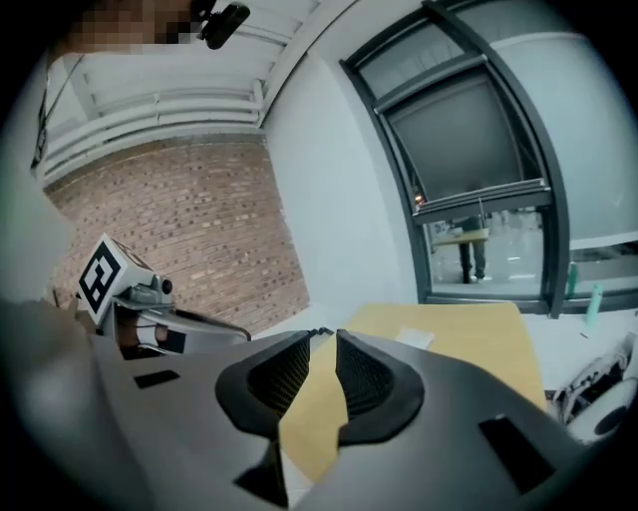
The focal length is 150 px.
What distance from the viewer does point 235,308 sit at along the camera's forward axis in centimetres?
128.5

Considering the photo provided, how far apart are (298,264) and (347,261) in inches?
29.45

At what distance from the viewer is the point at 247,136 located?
1385 millimetres

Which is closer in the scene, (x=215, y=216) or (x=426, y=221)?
(x=426, y=221)

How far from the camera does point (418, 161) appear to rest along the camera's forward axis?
78.3cm

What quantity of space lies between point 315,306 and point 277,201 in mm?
1269

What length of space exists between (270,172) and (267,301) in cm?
142.3

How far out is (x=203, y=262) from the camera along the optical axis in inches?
45.53

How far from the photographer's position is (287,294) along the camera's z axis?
1581mm

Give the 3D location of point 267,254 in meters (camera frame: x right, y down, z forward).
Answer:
(-0.541, -0.023, 1.491)

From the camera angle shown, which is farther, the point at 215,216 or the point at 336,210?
the point at 215,216

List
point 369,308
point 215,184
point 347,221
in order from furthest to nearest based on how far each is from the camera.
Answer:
point 215,184
point 347,221
point 369,308

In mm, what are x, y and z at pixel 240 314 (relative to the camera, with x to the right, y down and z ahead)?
(-771, 565, 1305)

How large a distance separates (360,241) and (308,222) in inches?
22.25

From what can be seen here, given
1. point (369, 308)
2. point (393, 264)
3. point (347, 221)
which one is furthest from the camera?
point (347, 221)

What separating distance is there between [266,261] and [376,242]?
1.092 m

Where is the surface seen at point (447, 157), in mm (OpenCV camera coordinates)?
(749, -588, 642)

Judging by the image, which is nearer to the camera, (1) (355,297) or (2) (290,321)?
(1) (355,297)

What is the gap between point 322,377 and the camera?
344mm

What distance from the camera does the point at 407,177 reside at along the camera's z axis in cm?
81.8

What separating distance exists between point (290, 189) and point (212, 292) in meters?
1.220

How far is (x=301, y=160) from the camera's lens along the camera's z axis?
3.750 ft

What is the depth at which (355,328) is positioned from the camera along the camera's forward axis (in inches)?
20.23
